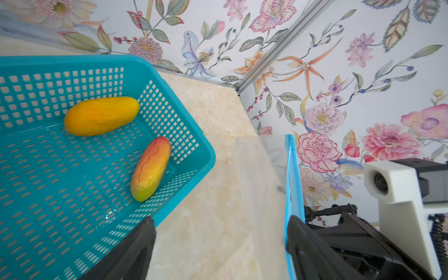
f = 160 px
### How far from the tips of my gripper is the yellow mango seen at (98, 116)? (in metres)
roughly 0.281m

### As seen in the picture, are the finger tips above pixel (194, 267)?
Yes.

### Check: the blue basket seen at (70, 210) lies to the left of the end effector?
Yes.

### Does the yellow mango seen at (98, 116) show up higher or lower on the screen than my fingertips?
Higher.

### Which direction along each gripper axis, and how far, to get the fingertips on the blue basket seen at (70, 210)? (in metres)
0.222m to the left, then 0.107m down, then 0.098m forward.

